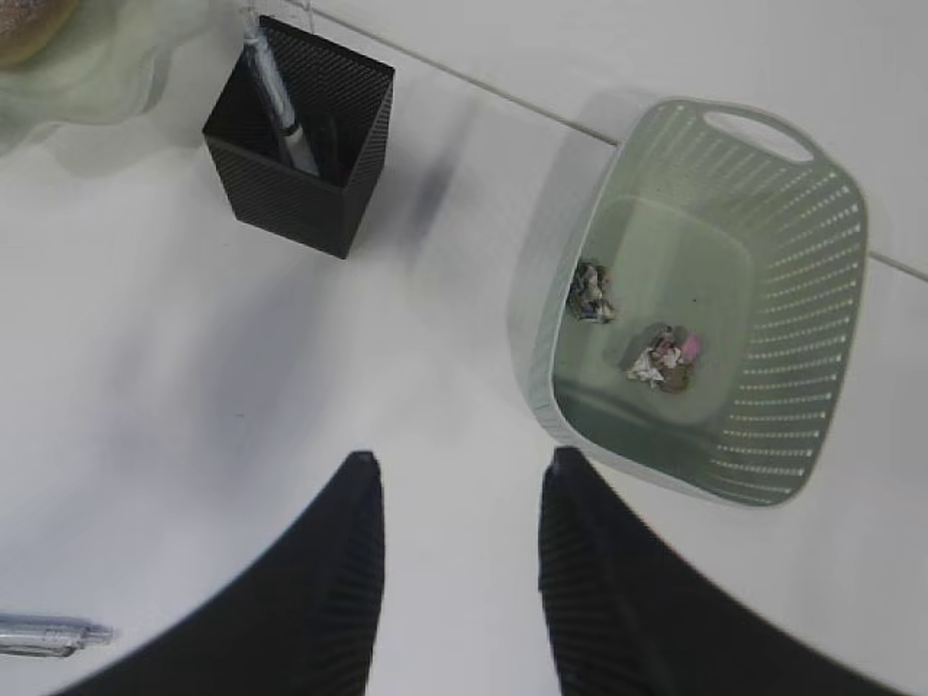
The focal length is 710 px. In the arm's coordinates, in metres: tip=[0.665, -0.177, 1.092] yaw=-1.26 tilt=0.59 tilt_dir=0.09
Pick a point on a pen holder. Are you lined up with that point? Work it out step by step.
Pen holder: at (337, 86)
Going straight down, the gripper lands at: (372, 438)
Error right in the image ≈ -0.025 m
Error up in the image ≈ 0.190 m
Image right, in the arm's axes = (cos(yaw), sin(yaw)) = (cos(-1.26), sin(-1.26)) = (0.306, -0.952)
Image up, in the arm's axes = (-sin(yaw), cos(yaw)) = (0.952, 0.306)
Move = error right × image right + error up × image up = -0.025 × (0.306, -0.952) + 0.190 × (0.952, 0.306) = (0.173, 0.082) m
New position = tip + move = (0.665, -0.177) + (0.173, 0.082) = (0.838, -0.095) m
Distance to move = √(0.173² + 0.082²) = 0.191 m
Lined up (within 0.02 m)? 0.191 ≥ 0.02, so no
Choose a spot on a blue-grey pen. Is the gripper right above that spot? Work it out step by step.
Blue-grey pen: at (26, 637)
Going straight down, the gripper lands at: (372, 438)
Error right in the image ≈ -0.173 m
Error up in the image ≈ -0.097 m
Image right, in the arm's axes = (cos(yaw), sin(yaw)) = (cos(-1.26), sin(-1.26)) = (0.306, -0.952)
Image up, in the arm's axes = (-sin(yaw), cos(yaw)) = (0.952, 0.306)
Move = error right × image right + error up × image up = -0.173 × (0.306, -0.952) + (-0.097) × (0.952, 0.306) = (-0.145, 0.135) m
New position = tip + move = (0.665, -0.177) + (-0.145, 0.135) = (0.520, -0.042) m
Distance to move = √((-0.145)² + 0.135²) = 0.198 m
Lined up (within 0.02 m)? 0.198 ≥ 0.02, so no
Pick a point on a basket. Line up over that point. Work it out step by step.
Basket: at (730, 239)
Going straight down, the gripper lands at: (372, 438)
Error right in the image ≈ 0.238 m
Error up in the image ≈ 0.132 m
Image right, in the arm's axes = (cos(yaw), sin(yaw)) = (cos(-1.26), sin(-1.26)) = (0.306, -0.952)
Image up, in the arm's axes = (-sin(yaw), cos(yaw)) = (0.952, 0.306)
Move = error right × image right + error up × image up = 0.238 × (0.306, -0.952) + 0.132 × (0.952, 0.306) = (0.198, -0.186) m
New position = tip + move = (0.665, -0.177) + (0.198, -0.186) = (0.863, -0.363) m
Distance to move = √(0.198² + (-0.186)²) = 0.272 m
Lined up before moving (within 0.02 m)? 0.272 ≥ 0.02, so no
